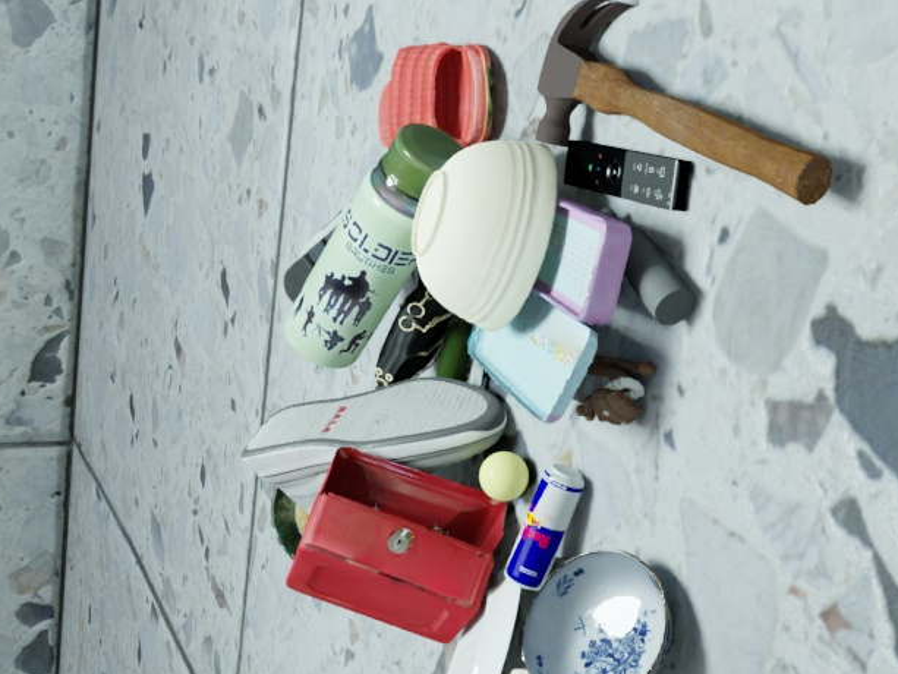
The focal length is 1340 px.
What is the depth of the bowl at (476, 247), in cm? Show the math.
Opposite edges: (488, 141), (488, 330)
True size parallel to the image plane ≈ 14.4 cm
Apparent size = 330 - 141 = 189 px
Distance from the camera = focal length * true size / apparent size = 1340 * 14.4 / 189 = 102.1 cm
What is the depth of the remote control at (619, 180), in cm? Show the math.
Opposite edges: (561, 162), (690, 188)
True size parallel to the image plane ≈ 9.4 cm
Apparent size = sqrt((690 - 561)^2 + (188 - 162)^2) = 132 px
Distance from the camera = focal length * true size / apparent size = 1340 * 9.4 / 132 = 95.4 cm
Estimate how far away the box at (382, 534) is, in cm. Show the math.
Opposite edges: (308, 512), (491, 578)
True size parallel to the image plane ≈ 16.1 cm
Apparent size = sqrt((491 - 308)^2 + (578 - 512)^2) = 195 px
Distance from the camera = focal length * true size / apparent size = 1340 * 16.1 / 195 = 110.6 cm
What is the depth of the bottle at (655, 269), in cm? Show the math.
Opposite edges: (629, 226), (693, 310)
True size parallel to the image plane ≈ 7.3 cm
Apparent size = sqrt((693 - 629)^2 + (310 - 226)^2) = 106 px
Distance from the camera = focal length * true size / apparent size = 1340 * 7.3 / 106 = 92.3 cm
